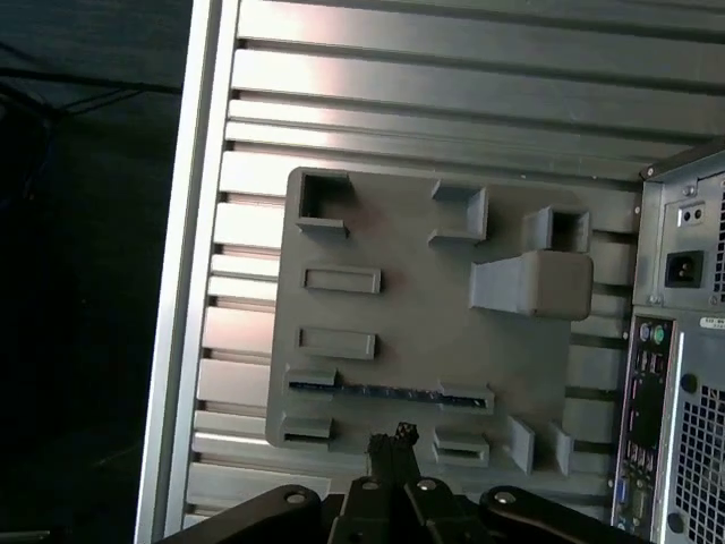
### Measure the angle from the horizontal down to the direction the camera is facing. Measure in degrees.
88

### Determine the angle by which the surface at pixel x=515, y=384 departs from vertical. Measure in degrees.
89

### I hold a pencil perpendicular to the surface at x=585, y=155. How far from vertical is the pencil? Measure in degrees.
0

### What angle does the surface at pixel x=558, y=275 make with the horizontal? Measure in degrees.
3

